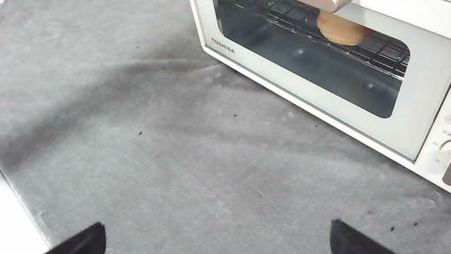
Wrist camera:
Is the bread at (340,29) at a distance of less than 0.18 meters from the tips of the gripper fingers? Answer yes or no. No.
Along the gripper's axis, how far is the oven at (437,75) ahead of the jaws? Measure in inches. 6.2 inches.
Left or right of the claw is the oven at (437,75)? Right.
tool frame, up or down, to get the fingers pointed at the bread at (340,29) Up.
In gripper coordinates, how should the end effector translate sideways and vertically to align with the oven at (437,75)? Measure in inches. 6.2 inches right / 1.0 inches up.
